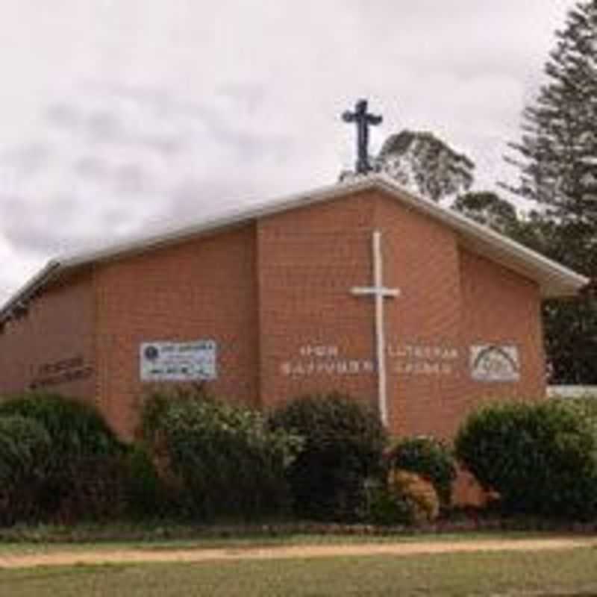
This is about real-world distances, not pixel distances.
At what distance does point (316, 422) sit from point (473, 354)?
701 centimetres

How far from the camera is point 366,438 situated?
26.7 m

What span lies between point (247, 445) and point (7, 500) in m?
3.68

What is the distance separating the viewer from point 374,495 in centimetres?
2652

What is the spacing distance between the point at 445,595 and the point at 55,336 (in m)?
16.8

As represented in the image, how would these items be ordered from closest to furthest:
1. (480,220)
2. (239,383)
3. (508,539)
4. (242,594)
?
(242,594) < (508,539) < (239,383) < (480,220)

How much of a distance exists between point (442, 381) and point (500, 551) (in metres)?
9.98

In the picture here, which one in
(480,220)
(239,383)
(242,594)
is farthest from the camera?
(480,220)

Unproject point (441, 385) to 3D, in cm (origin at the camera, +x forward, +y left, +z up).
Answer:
(3144, -262, -159)

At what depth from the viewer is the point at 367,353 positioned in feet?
100

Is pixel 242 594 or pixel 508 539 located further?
pixel 508 539

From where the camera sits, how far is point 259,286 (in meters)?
30.3

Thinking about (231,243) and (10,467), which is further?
(231,243)

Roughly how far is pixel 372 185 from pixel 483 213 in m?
29.0

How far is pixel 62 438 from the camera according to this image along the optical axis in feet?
85.5

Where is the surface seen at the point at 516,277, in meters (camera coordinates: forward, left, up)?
(34.12, -4.34, 0.42)

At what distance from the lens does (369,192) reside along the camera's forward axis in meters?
31.1

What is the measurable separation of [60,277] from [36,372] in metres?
3.08

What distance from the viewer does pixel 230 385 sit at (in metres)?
30.1

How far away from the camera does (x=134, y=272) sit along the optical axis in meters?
30.1

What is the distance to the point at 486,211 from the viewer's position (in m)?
59.7

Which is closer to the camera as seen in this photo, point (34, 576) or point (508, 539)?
point (34, 576)

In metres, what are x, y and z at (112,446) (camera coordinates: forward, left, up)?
(26.73, 2.90, -2.31)
